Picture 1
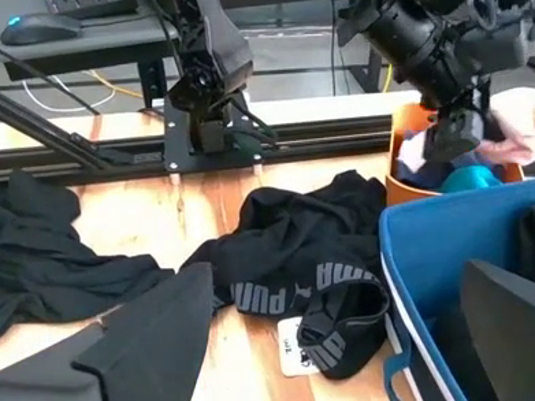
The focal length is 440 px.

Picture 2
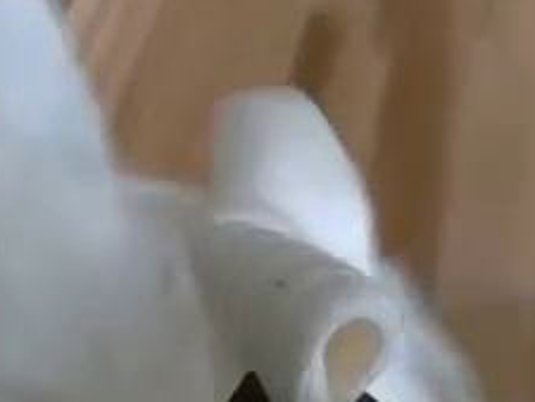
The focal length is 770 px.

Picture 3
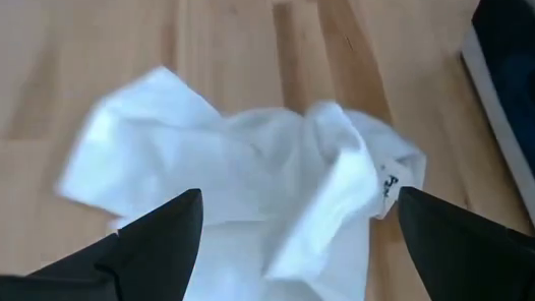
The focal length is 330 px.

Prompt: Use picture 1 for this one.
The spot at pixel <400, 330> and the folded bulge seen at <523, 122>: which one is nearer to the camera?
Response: the spot at pixel <400, 330>

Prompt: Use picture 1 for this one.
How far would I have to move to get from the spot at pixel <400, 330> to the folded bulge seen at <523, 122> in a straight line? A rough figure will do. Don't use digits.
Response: two hundred seventy-three millimetres

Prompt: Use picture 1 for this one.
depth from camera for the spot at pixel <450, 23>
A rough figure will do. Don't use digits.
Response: three hundred ninety millimetres

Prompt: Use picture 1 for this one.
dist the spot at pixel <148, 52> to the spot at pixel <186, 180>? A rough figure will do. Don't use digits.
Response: four hundred one millimetres

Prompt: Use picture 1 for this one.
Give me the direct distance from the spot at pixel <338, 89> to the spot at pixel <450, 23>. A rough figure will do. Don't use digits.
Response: two thousand three hundred five millimetres

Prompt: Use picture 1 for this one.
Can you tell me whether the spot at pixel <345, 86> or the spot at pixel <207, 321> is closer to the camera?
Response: the spot at pixel <207, 321>

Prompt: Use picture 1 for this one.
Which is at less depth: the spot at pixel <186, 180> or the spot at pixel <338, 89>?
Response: the spot at pixel <186, 180>

